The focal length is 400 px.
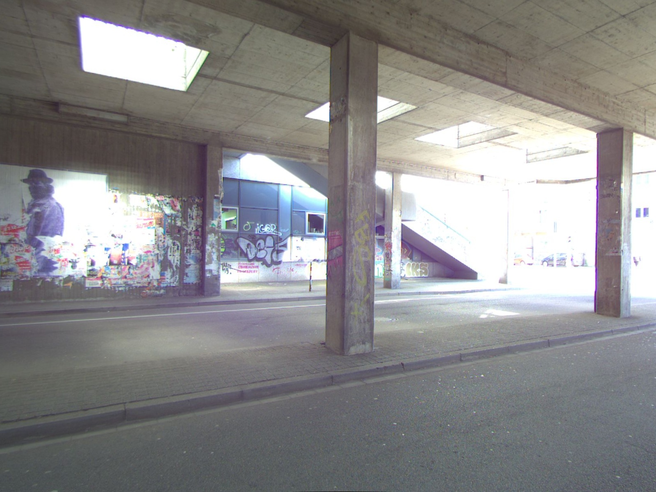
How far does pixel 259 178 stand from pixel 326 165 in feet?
39.1

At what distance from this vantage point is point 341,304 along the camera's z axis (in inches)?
205

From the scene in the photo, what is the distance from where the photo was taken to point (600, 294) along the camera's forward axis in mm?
8911

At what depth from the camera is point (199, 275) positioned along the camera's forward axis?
490 inches

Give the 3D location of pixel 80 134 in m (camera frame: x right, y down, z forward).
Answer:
(-6.55, -2.85, 11.03)

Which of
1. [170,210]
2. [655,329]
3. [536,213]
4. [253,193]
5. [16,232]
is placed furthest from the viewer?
[536,213]

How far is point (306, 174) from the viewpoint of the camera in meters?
15.8

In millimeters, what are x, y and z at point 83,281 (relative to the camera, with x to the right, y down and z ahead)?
(-6504, 915, 11047)

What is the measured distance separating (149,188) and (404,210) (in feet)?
32.1

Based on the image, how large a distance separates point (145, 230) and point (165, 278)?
1.43 metres

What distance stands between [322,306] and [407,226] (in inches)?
539

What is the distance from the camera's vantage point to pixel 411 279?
714 inches

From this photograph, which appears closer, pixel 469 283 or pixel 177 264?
pixel 177 264

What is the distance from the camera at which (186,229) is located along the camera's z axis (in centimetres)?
1236

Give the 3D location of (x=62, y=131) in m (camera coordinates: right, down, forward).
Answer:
(-6.91, -2.87, 10.84)

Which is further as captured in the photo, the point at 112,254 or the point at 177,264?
the point at 177,264

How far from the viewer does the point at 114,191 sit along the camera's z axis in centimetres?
1136

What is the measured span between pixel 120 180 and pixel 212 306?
14.4 ft

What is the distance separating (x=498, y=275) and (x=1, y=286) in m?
18.9

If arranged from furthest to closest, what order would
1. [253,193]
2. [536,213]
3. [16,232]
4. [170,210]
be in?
1. [536,213]
2. [253,193]
3. [170,210]
4. [16,232]

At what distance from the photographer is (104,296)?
37.0ft

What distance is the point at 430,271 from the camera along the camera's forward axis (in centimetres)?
2179
